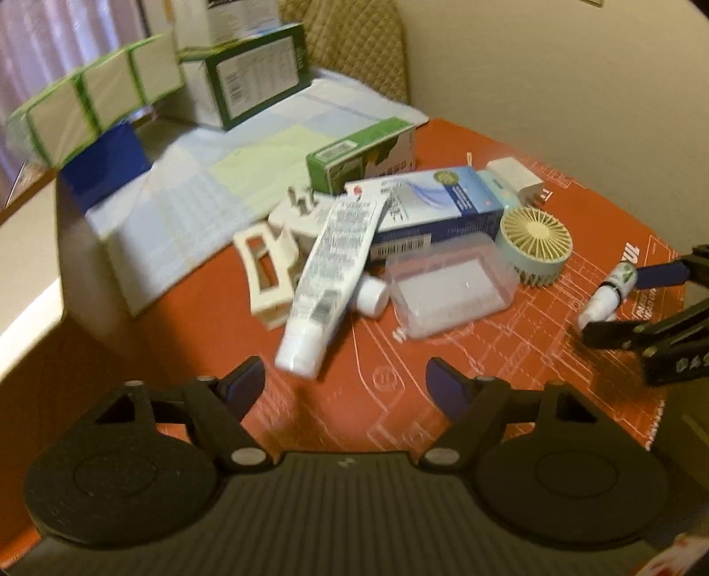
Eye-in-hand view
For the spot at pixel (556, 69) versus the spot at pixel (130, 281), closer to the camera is the spot at pixel (130, 281).
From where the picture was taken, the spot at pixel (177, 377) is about 21.4 cm away.
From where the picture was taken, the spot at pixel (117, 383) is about 14.6 cm away.
